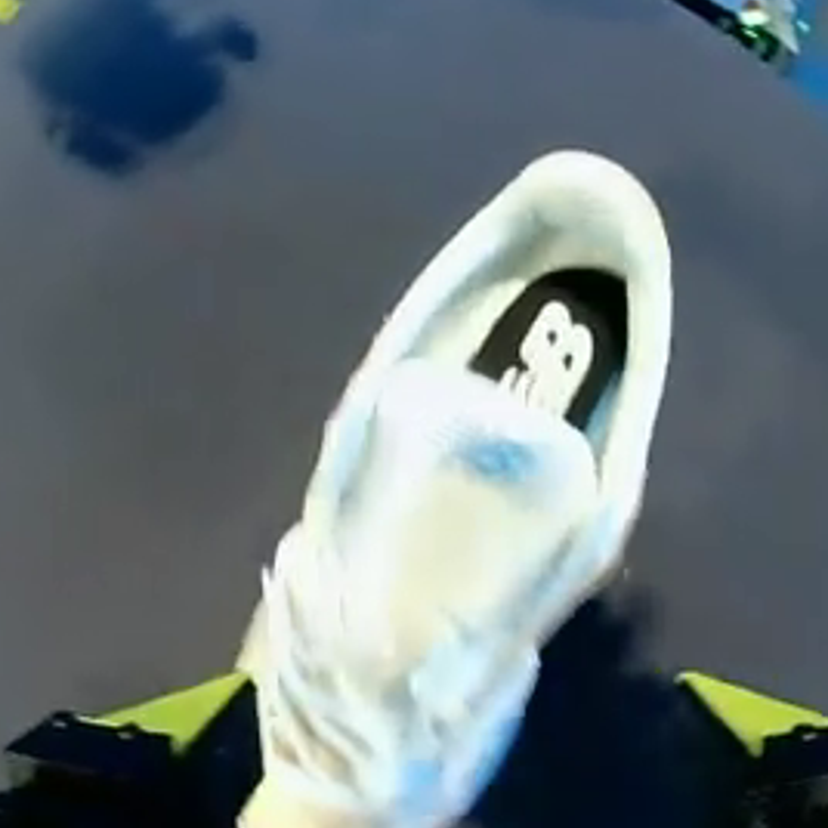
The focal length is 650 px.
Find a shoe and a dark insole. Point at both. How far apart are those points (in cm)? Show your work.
Shoe: pixel (471, 498), depth ≈ 17.8 cm
Dark insole: pixel (554, 350), depth ≈ 24.3 cm
Offset in the image plane ≈ 5.8 cm
Depth offset = 24.3 - 17.8 = 6.5 cm
Total distance = √(offset in the image plane² + depth offset²) = √(5.8² + 6.5²) = 8.7 cm
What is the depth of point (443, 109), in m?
0.321
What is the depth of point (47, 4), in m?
0.369
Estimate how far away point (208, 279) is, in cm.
30.4
